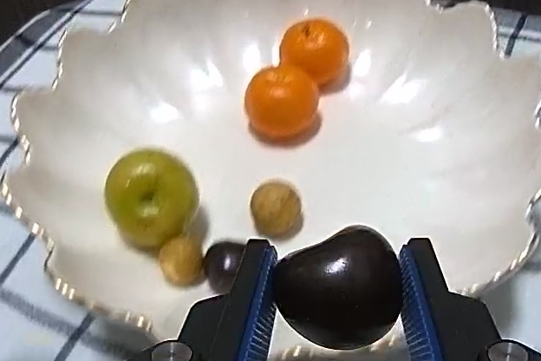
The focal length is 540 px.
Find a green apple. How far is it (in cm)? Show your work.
Position in the image: (148, 192)
Edge pixels: (124, 154), (177, 235)
Size in the image = √((177 - 124)² + (235 - 154)²) = 97 px
Actual size ≈ 4.5 cm
Distance = focal length · actual size / size in the image = 540 · 4.5 / 97 = 25.1 cm
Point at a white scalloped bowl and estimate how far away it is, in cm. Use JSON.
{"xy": [433, 141], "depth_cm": 31.2}
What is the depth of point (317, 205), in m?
0.279
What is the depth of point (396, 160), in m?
0.305
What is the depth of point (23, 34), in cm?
40.4
